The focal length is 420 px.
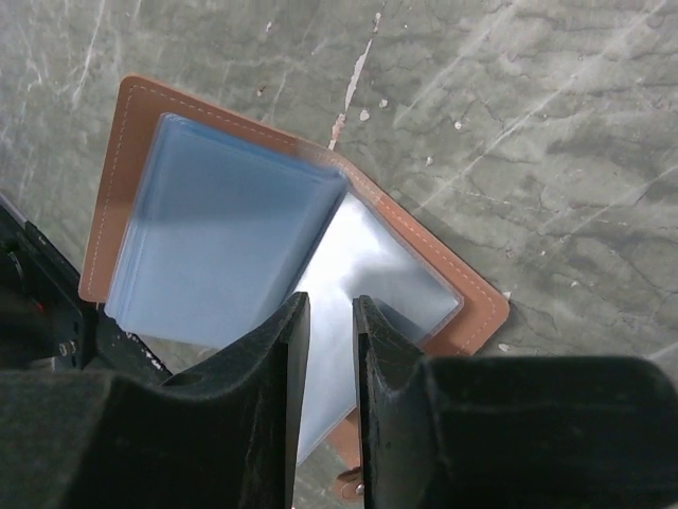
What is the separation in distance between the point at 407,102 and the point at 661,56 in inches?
2.77

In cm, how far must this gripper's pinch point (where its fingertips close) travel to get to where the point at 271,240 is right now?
3.4

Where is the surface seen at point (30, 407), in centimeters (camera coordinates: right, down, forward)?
(-2.4, 1.2, 3.2)

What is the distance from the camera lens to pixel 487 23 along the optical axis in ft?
0.408

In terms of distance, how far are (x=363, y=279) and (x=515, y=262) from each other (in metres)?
0.053

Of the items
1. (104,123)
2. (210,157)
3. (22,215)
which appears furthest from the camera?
(22,215)

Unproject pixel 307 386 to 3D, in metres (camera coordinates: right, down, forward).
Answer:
(-0.017, 0.057, 0.177)

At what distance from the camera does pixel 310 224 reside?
15.6 cm

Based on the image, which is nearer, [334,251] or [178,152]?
[178,152]

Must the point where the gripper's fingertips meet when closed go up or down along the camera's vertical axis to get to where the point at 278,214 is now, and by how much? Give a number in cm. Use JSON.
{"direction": "up", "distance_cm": 3.0}

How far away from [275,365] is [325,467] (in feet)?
0.461

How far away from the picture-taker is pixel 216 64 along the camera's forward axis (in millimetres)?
189

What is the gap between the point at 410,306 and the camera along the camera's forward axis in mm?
147

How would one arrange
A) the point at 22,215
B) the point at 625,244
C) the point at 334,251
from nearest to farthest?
the point at 625,244 → the point at 334,251 → the point at 22,215

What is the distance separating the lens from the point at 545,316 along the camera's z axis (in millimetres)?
132

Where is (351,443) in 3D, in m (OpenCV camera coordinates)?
(0.002, 0.085, 0.184)

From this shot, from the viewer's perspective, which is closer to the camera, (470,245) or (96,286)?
(470,245)

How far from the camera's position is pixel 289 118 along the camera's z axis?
17.2 centimetres

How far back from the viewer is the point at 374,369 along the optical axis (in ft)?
0.262

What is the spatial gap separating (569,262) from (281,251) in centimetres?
9.9

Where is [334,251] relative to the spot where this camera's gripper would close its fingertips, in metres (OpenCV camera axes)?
(-0.002, -0.017, 0.010)

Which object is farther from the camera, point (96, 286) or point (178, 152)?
point (96, 286)

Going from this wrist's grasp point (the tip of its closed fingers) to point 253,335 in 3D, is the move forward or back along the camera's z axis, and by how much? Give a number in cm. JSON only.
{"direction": "back", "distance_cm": 4.7}

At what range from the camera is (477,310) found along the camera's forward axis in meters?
0.139

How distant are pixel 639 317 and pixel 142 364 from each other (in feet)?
0.916

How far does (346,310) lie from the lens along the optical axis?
0.530 feet

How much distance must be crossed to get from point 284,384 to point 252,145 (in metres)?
0.084
